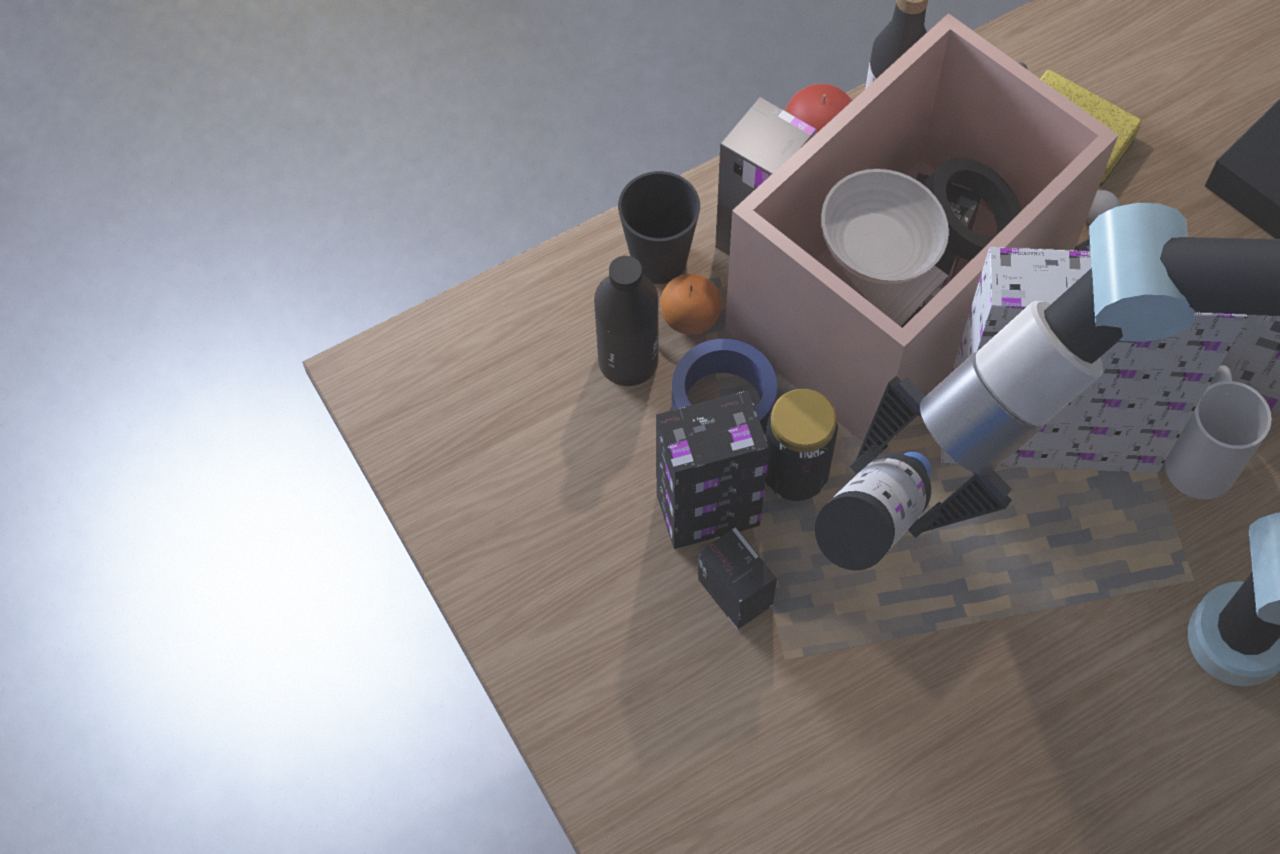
the cup @ (659, 217) to pixel (739, 565) straight line: 40 cm
the jar @ (800, 444) distance to camera: 168 cm
greater camera distance (the bottle @ (874, 510), the bowl @ (884, 226)): the bowl
depth at the cup @ (659, 217): 188 cm
depth reading for pixel (1158, 12): 203 cm
pixel (0, 611) distance from lens: 275 cm
lens-to-pixel (796, 419) distance: 169 cm
pixel (889, 162) depth value: 188 cm
